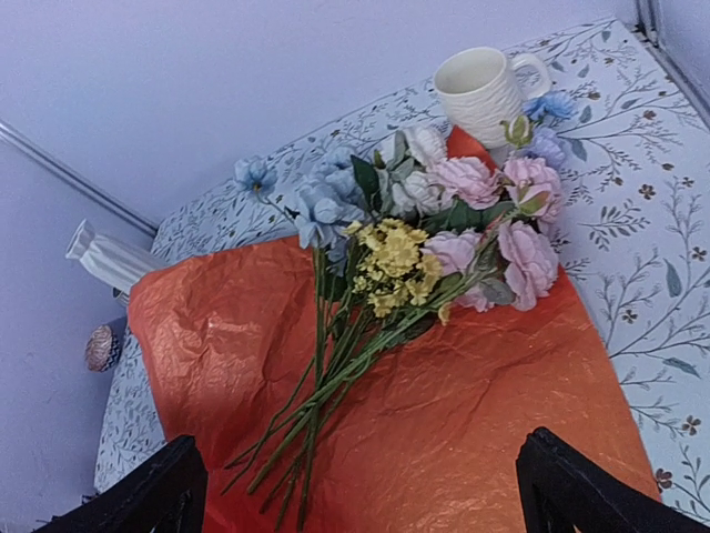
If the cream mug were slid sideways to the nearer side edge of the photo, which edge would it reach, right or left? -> Right.
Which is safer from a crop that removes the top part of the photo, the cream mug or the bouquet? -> The bouquet.
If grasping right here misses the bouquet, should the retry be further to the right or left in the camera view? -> Right.
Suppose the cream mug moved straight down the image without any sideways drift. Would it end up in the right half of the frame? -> Yes.
